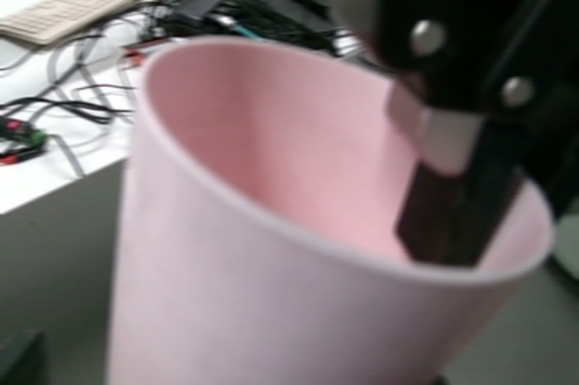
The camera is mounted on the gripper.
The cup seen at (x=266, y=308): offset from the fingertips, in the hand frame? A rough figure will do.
right: 12 mm, up: 43 mm and back: 68 mm
